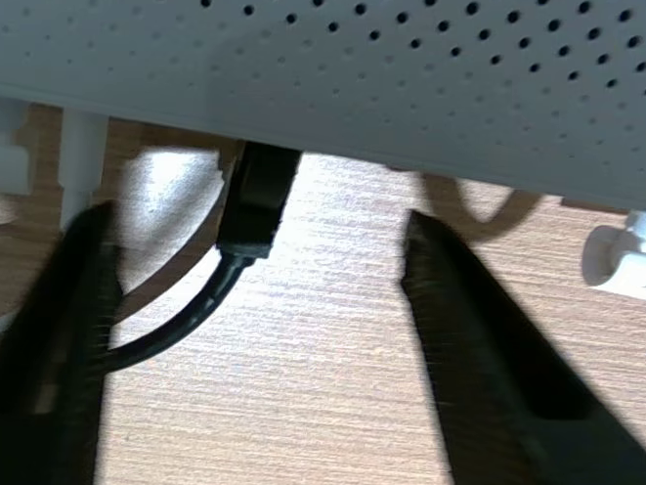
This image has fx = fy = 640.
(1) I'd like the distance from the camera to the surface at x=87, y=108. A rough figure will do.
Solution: About 95 millimeters from the camera.
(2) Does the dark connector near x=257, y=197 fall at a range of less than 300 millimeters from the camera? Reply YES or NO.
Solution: YES
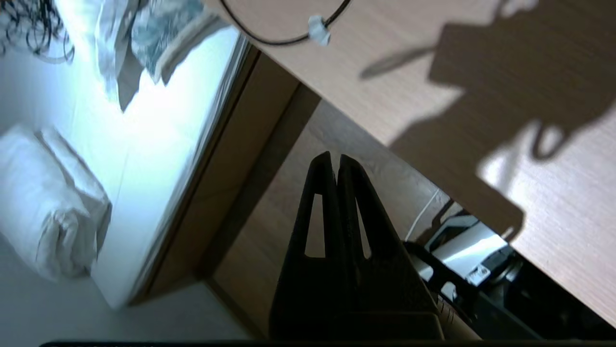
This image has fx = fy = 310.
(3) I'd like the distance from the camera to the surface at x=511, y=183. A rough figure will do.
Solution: About 335 millimeters from the camera.
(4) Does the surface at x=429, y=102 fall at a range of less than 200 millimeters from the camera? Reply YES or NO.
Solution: NO
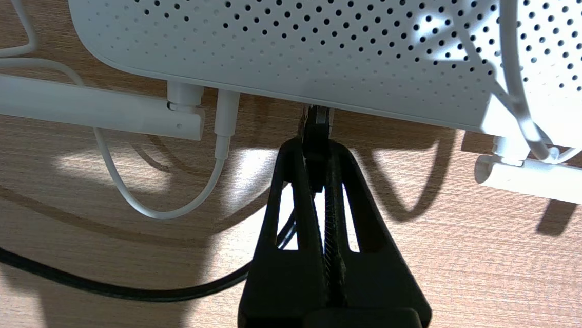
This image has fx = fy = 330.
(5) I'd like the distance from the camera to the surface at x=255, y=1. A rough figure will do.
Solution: About 101 millimeters from the camera.
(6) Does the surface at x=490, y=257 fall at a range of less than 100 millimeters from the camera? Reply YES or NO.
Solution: NO
